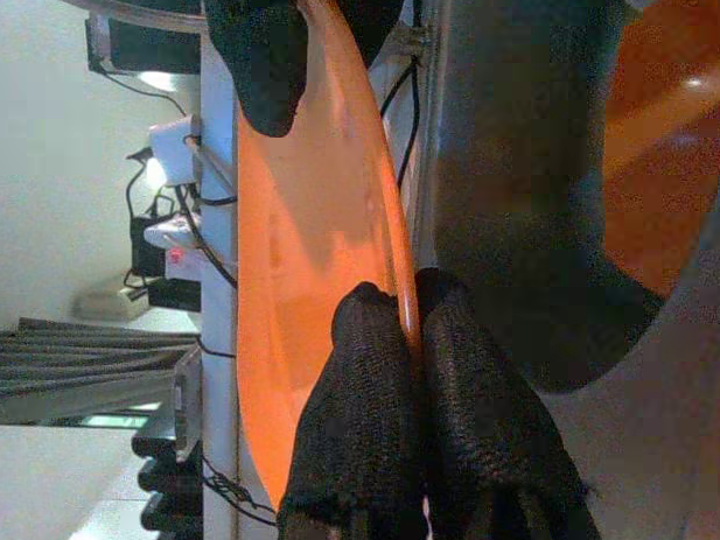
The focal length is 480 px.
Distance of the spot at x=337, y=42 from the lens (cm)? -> That's 10.4 cm.
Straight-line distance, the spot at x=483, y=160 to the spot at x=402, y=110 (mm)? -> I'd say 116 mm.
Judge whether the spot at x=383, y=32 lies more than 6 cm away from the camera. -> Yes.
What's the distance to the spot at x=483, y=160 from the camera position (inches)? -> It's 17.3 in away.
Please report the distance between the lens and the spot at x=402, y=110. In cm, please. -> Somewhere near 50.1 cm.
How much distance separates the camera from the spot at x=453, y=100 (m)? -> I'd estimate 0.432 m.
